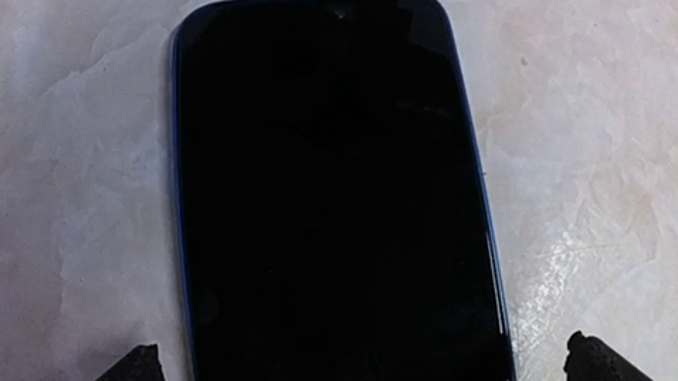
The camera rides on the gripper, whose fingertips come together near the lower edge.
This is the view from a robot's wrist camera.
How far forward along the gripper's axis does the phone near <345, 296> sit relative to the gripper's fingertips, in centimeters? 1.7 cm
